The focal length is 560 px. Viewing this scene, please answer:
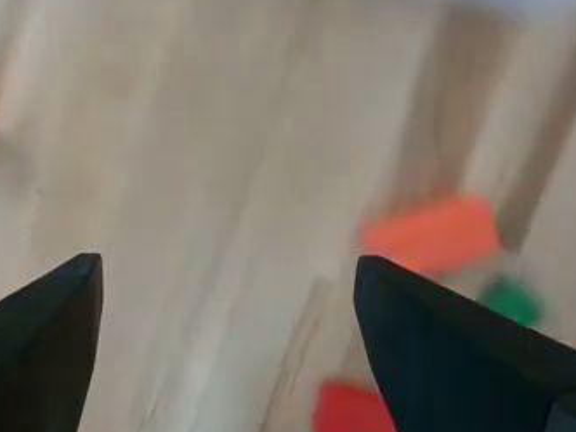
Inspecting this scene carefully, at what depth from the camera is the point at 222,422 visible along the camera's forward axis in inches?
13.69

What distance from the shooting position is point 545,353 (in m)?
0.077

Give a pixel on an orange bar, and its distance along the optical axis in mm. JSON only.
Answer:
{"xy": [429, 233], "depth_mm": 311}

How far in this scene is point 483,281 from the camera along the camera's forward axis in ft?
1.133

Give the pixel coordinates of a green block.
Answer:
[509, 301]

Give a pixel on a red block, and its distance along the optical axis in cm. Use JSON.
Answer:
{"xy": [360, 415], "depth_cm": 34.1}

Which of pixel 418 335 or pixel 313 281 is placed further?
pixel 313 281

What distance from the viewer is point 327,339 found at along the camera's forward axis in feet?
1.129

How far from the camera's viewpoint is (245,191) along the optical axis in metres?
0.327

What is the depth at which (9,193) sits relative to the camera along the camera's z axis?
0.315 m

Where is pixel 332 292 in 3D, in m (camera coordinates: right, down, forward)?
(0.024, 0.044, 0.340)

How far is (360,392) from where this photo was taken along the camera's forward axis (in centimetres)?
34.2

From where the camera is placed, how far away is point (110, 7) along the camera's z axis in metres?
0.304

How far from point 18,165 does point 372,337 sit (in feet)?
0.906

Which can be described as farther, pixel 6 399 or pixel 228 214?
pixel 228 214

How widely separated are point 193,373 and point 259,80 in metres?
0.179

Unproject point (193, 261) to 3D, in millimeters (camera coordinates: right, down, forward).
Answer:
(-56, 27, 331)

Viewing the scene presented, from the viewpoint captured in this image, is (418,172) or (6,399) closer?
(6,399)

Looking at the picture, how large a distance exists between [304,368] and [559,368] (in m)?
0.283

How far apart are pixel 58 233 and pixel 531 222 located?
27.3 centimetres
